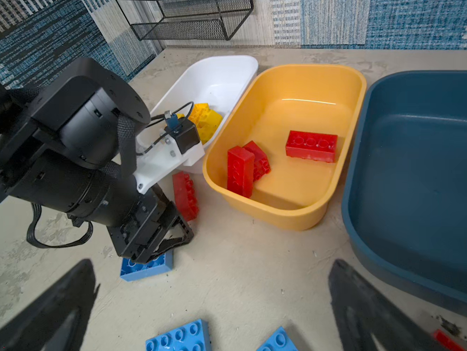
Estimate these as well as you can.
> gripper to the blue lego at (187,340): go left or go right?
Left
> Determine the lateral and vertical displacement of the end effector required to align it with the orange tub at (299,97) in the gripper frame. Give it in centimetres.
Right 15.1cm; down 3.1cm
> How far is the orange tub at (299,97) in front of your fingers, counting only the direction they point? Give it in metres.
0.348m
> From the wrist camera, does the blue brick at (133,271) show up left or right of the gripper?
Left
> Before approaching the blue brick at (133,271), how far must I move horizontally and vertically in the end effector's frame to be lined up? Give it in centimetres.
Left 10.5cm; down 19.0cm
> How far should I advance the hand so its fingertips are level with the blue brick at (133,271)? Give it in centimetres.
14.4cm
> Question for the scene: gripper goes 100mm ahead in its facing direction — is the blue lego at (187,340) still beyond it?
Nope
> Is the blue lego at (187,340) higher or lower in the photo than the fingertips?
Lower
